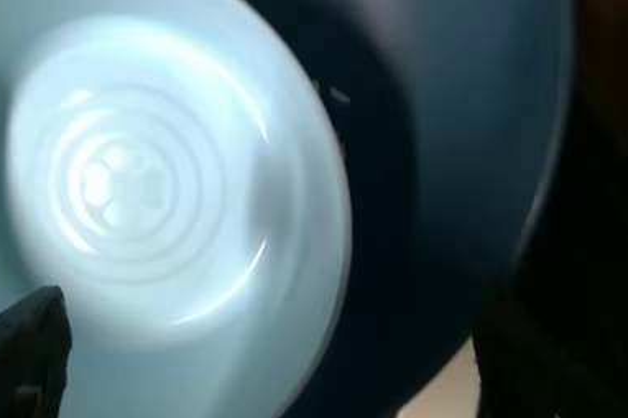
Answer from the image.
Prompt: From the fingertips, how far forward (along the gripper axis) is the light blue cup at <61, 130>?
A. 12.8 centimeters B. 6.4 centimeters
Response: B

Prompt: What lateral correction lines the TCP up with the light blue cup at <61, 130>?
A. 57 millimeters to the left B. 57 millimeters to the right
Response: A

